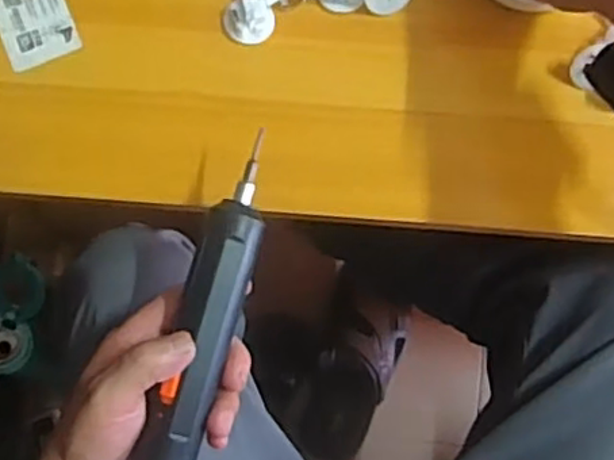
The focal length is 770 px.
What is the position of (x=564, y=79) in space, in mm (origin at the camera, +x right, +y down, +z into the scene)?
(170, -98, 534)

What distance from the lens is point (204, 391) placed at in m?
0.439

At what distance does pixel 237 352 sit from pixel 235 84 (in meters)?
0.187

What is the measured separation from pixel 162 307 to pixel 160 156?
109mm

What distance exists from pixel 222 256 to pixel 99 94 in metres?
0.164

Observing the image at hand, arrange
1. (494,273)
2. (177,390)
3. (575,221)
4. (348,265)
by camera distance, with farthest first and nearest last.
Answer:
(348,265)
(494,273)
(575,221)
(177,390)

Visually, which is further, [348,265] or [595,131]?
[348,265]

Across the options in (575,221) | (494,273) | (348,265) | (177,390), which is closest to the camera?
(177,390)

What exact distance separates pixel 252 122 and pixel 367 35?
0.098 metres

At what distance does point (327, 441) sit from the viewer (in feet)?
3.045

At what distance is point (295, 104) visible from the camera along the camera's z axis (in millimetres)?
533

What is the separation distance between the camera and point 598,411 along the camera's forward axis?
1.831 ft

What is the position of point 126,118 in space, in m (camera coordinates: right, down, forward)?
(-0.121, -0.074, 0.526)

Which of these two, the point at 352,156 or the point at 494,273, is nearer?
the point at 352,156

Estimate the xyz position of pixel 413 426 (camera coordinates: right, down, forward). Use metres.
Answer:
(0.137, 0.255, 0.987)

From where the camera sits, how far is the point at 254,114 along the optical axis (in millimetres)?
530

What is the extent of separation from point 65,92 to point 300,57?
0.160 m

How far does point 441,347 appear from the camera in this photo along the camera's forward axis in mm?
1007

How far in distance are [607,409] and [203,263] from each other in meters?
0.317

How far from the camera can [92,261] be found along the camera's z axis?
51.2 centimetres

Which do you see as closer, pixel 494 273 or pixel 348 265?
pixel 494 273

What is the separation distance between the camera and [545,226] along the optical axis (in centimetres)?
52.1

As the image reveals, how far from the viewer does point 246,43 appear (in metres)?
0.535
